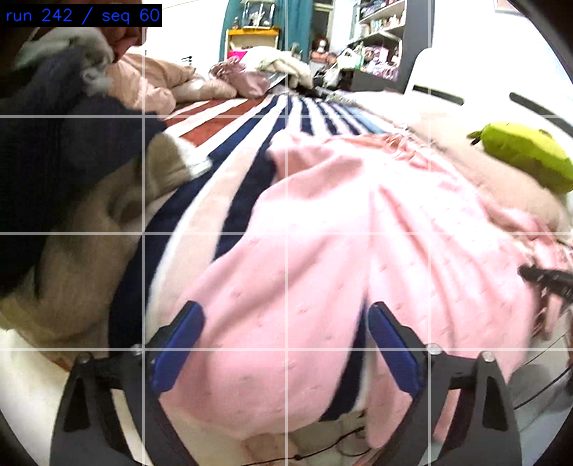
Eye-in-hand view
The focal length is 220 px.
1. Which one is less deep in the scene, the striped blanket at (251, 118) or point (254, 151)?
Point (254, 151).
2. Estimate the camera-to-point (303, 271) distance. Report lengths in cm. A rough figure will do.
13 cm.
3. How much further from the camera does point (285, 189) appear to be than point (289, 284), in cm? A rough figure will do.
7 cm.
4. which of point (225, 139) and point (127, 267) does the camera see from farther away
Point (225, 139).
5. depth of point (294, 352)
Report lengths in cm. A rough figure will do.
10 cm.
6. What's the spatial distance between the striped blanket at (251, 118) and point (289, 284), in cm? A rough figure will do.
57 cm.
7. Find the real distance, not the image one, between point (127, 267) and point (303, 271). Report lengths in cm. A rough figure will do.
13 cm.
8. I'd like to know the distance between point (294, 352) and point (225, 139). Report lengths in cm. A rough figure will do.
38 cm.
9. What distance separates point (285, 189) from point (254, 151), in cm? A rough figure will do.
17 cm.
